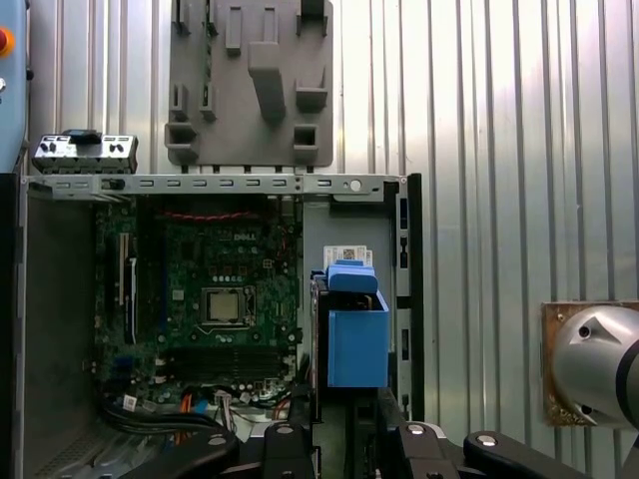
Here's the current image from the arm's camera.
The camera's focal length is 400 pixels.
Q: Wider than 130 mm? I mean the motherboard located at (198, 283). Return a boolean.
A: true
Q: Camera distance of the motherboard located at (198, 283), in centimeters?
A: 47.8 cm
